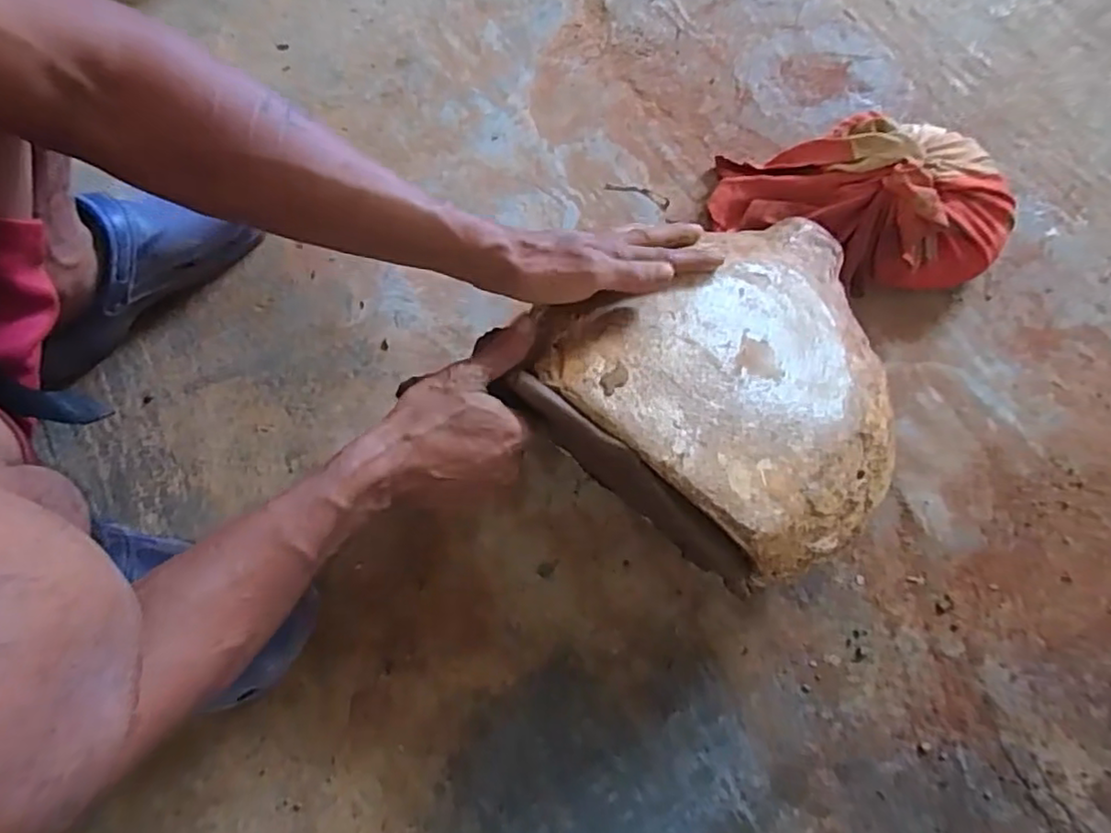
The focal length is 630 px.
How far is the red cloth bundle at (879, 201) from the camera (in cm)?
57.8
